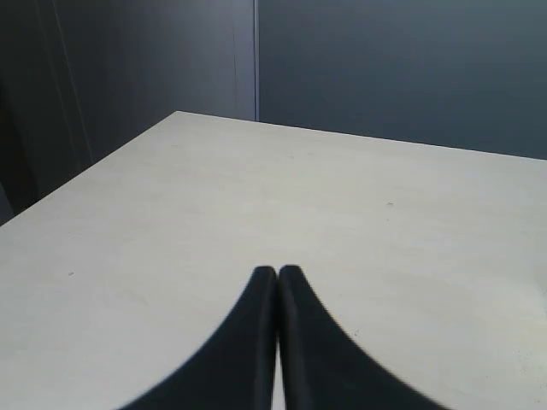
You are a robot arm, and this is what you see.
From this vantage point, how far off is point (371, 104) in cm? Number only.
Answer:
100.4
For the log: distance between point (344, 83) and point (355, 208) in cm? Number only.
Answer:
54.7
Estimate the camera's range to point (91, 83). I need it in cm. Number only.
Answer:
125.5
Kindly provide the distance between point (385, 212) and point (435, 236). I need it in cm. Number only.
Answer:
6.6
Which of these two is further from the camera: point (344, 83), point (435, 236)?
Answer:
point (344, 83)
How far off is point (385, 212) from whoever took this picture in cm? Number only.
Answer:
52.0
I'm trying to tell which is farther from the camera, point (355, 208) or point (39, 247).
Answer:
point (355, 208)
